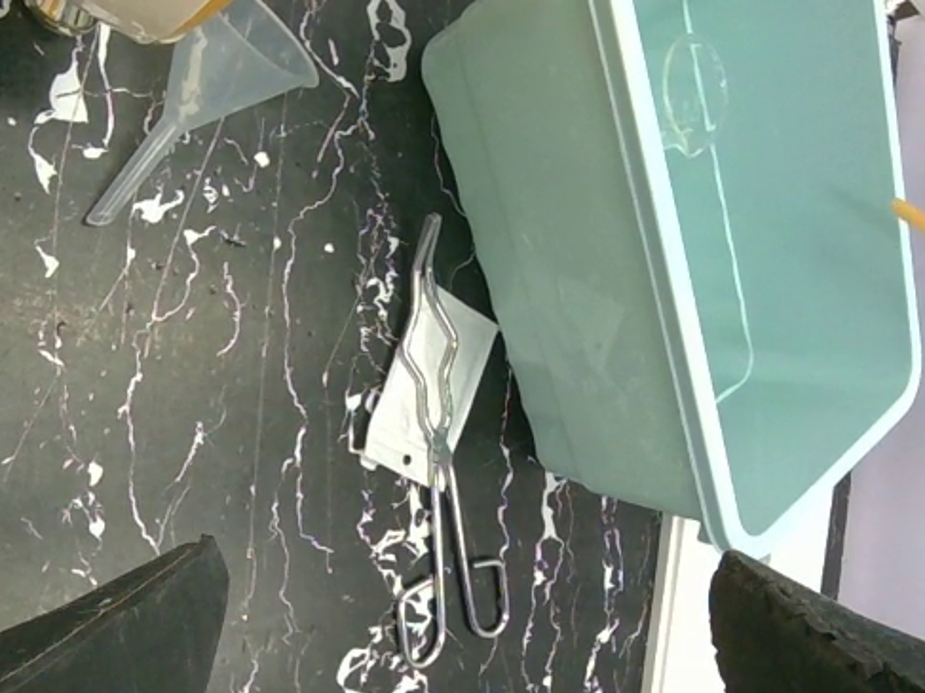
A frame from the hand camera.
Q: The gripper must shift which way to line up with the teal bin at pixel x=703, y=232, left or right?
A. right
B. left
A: A
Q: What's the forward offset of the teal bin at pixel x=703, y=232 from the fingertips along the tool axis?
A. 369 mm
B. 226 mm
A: A
